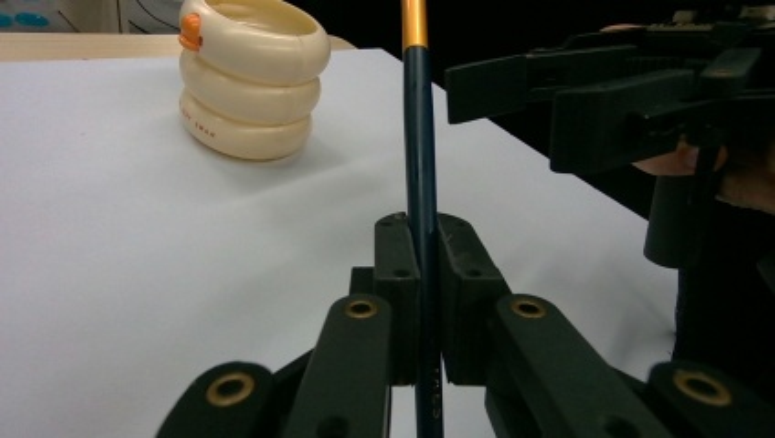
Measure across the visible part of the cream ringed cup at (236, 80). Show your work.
Actual size ~ 9.2 cm
Edges: (183, 80), (318, 80)
Apparent size = 318 - 183 = 135 px
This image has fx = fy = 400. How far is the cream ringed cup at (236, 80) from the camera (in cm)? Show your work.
Depth = focal length * actual size / apparent size = 400 * 9.2 / 135 = 27.3 cm
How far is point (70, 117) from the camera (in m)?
0.278
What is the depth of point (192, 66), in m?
0.261
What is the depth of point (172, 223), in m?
0.240
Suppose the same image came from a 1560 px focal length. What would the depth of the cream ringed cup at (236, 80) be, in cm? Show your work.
Depth = focal length * actual size / apparent size = 1560 * 9.2 / 135 = 106.3 cm
